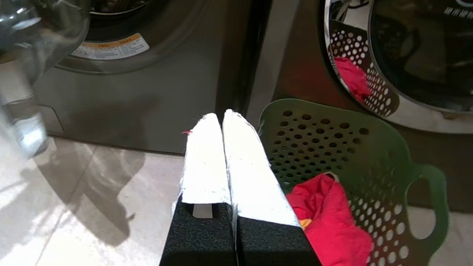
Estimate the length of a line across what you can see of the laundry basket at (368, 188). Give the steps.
Real size ≈ 35.3 cm
Endpoints: (300, 100), (427, 264)
Size in pixels = sqrt((427 - 300)^2 + (264 - 100)^2) = 207 px
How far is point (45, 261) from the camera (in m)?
0.728
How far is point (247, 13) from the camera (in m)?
0.582
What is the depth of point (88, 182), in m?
0.870
